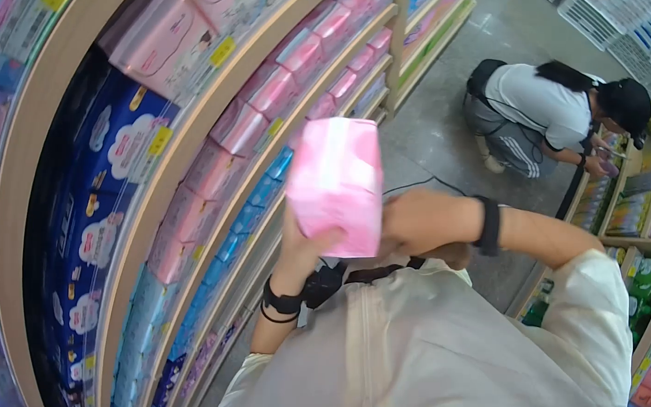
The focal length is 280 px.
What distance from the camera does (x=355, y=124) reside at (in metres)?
0.242

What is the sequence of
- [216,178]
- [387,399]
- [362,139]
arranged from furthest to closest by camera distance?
1. [216,178]
2. [362,139]
3. [387,399]

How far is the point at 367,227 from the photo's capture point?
231 mm

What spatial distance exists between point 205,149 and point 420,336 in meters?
0.465

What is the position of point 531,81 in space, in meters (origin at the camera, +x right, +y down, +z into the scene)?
(0.782, -0.486, 0.815)

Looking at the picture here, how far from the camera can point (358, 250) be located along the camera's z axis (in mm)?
269

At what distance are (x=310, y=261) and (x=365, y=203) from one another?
111mm

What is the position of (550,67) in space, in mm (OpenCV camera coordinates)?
(872, -559, 773)

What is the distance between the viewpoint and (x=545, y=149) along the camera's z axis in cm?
89.7

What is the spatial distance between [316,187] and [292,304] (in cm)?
20.0

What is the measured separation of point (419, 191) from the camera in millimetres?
338

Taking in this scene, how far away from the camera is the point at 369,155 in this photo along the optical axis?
0.225 metres

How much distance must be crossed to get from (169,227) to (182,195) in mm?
70

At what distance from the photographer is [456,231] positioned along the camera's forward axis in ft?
0.945

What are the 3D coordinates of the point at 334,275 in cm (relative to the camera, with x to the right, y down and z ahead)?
(1.1, 9.9, 38.4)

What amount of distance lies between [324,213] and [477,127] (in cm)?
128.2

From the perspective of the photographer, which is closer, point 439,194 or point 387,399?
point 387,399

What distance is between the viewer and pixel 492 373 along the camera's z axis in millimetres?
154

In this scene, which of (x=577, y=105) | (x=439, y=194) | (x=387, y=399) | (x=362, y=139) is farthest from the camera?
(x=577, y=105)

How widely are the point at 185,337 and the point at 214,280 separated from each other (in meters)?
0.274

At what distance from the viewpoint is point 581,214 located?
1014 mm

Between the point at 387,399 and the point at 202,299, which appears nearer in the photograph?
the point at 387,399

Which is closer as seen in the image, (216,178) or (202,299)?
(216,178)
